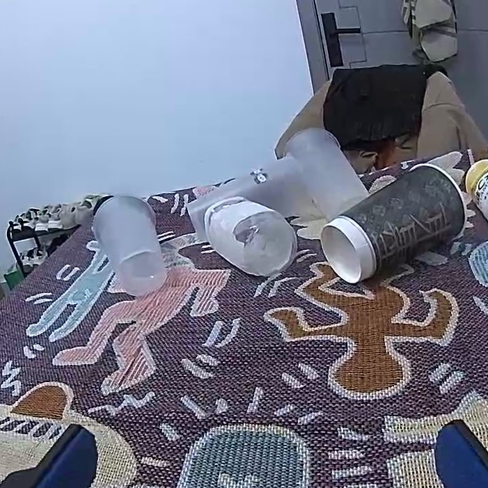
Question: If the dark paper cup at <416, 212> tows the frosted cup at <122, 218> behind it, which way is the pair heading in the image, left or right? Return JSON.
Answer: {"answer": "right"}

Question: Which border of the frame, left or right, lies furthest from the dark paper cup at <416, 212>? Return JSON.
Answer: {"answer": "left"}

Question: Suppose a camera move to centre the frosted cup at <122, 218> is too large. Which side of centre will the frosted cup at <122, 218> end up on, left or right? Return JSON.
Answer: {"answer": "right"}

